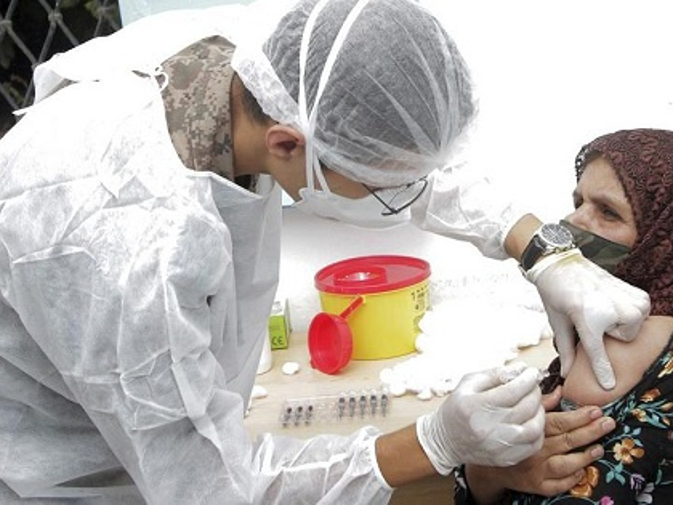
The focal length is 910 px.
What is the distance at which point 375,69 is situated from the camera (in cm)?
117

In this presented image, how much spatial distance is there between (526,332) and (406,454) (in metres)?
0.96

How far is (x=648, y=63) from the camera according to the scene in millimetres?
2133

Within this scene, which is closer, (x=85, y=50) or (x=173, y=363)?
(x=173, y=363)

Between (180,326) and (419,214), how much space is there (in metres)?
0.71

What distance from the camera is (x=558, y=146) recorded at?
2320 mm

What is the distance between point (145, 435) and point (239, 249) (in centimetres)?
40

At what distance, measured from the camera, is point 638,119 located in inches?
87.1

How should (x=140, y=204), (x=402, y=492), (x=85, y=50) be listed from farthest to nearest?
(x=402, y=492) > (x=85, y=50) > (x=140, y=204)

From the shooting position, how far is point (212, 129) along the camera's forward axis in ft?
4.05

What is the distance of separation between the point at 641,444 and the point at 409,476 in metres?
0.34

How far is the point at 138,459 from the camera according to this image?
1.20m

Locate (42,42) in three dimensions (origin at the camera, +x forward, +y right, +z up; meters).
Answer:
(2.93, -0.94, 0.67)

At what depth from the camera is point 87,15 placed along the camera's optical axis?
9.20 feet

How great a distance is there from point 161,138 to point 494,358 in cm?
117

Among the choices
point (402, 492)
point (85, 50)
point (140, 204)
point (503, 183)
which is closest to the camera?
point (140, 204)

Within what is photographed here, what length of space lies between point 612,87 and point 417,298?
702 millimetres

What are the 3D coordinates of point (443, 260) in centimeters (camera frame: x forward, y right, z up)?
(250, 29, -2)

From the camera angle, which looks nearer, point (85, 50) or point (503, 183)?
point (85, 50)

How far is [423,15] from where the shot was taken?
1203mm

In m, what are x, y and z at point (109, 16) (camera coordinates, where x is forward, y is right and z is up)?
(2.61, -0.65, 0.67)

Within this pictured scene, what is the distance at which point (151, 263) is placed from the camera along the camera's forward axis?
112 cm

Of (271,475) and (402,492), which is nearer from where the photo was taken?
(271,475)
